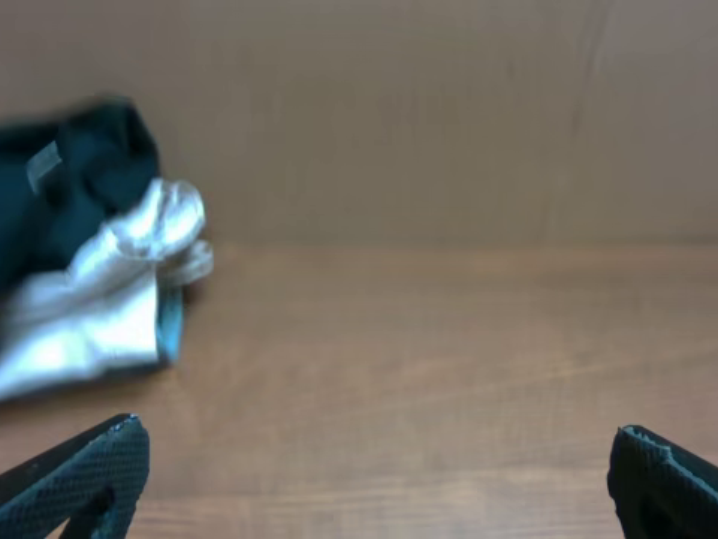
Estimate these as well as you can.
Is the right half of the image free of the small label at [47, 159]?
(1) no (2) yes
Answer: 2
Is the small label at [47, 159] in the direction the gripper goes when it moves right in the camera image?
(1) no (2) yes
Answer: 1
